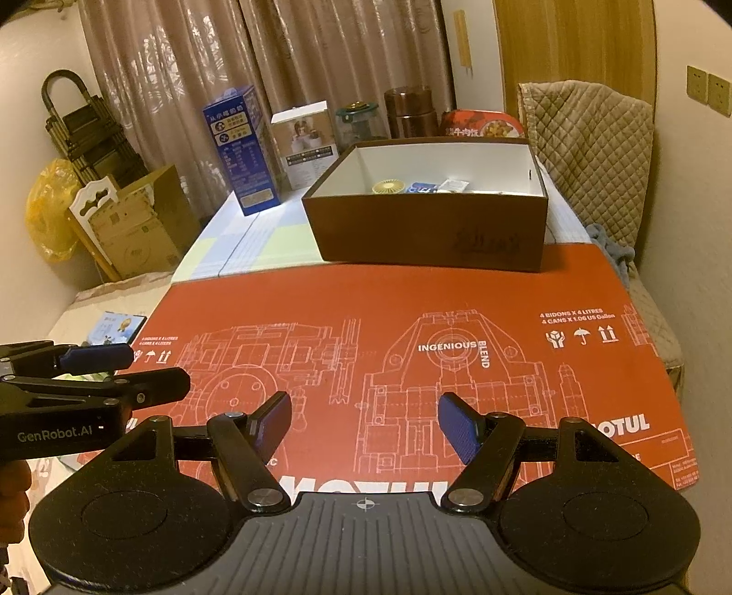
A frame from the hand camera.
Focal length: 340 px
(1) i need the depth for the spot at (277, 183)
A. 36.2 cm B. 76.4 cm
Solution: B.
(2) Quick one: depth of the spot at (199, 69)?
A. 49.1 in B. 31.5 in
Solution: A.
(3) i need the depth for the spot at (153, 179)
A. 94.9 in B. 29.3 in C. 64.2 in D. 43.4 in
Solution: D.
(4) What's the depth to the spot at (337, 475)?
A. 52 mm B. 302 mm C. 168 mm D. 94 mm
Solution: B.
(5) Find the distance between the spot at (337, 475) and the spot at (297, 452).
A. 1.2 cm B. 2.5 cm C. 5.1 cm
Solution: C.
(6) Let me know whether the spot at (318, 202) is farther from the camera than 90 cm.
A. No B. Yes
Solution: A.
